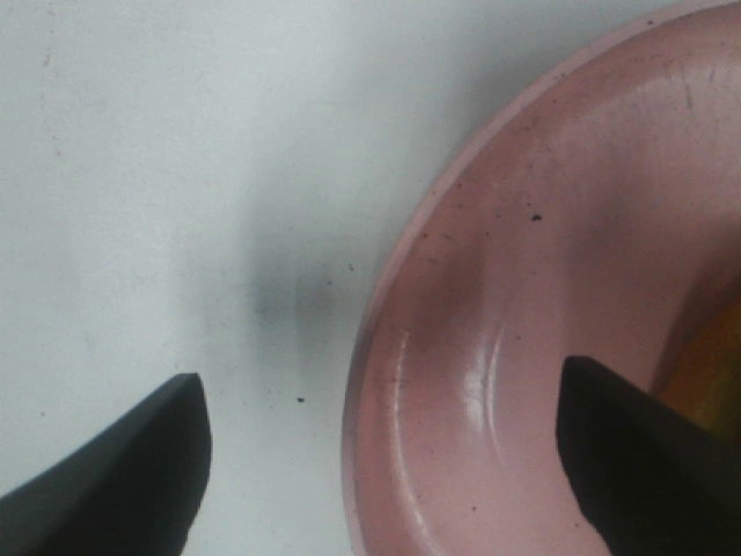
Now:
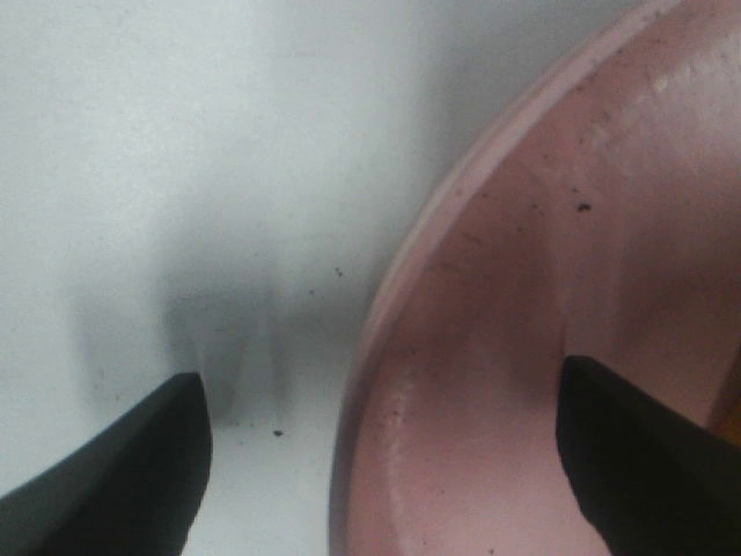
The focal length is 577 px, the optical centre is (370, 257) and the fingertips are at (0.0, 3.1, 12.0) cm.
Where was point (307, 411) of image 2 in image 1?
[323, 381]
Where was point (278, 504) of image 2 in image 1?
[300, 463]
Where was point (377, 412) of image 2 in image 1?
[378, 378]
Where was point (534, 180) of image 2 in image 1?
[494, 192]
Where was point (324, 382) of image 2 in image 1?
[336, 355]
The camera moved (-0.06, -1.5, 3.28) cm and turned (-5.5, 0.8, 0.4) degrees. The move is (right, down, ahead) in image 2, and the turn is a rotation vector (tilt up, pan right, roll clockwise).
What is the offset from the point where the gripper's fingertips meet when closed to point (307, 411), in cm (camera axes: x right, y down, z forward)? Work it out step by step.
Match in image 1: (323, 381)
Lens distortion: small
Corrected for the turn = (323, 381) rotated by (5.5, -0.8, -0.4) degrees = (316, 325)
Shift in y = 325 − 411 = -86 px
Pixels from centre = 325 − 257 = 68 px
Depth = (focal length × move down − pixels from centre × move ahead) / shift = (577 × (-1.5) − 68 × 3.28) / (-86) = (-865.5 − 223.04) / (-86) = -1088.54 / (-86) = 12.7 cm
Right of the camera = (x − centre x) × depth / focal length = (307 − 370) × 12.7 / 577 = -1.4 cm
Down from the camera = (y − centre y) × depth / focal length = (411 − 257) × 12.7 / 577 = 3.4 cm
From the fingertips = (right, down, depth) − fingertips = (-1.4, 3.4, 12.7) − (0.0, 3.1, 12.0) = (-1.4, 0.3, 0.7) cm
If I closed now, would that point be between the fingertips? maybe
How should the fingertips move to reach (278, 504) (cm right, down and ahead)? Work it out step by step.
Match in image 1: (300, 463)
Lens distortion: small
Corrected for the turn = (300, 463) rotated by (5.5, -0.8, -0.4) degrees = (295, 403)
Shift in y = 403 − 504 = -101 px
Pixels from centre = 403 − 257 = 146 px
Depth = (focal length × move down − pixels from centre × move ahead) / shift = (577 × (-1.5) − 146 × 3.28) / (-101) = (-865.5 − 478.88) / (-101) = -1344.38 / (-101) = 13.3 cm
Right of the camera = (x − centre x) × depth / focal length = (278 − 370) × 13.3 / 577 = -2.1 cm
Down from the camera = (y − centre y) × depth / focal length = (504 − 257) × 13.3 / 577 = 5.7 cm
From the fingertips = (right, down, depth) − fingertips = (-2.1, 5.7, 13.3) − (0.0, 3.1, 12.0) = (-2.1, 2.6, 1.3) cm
If I closed now, would that point be between the fingertips? no
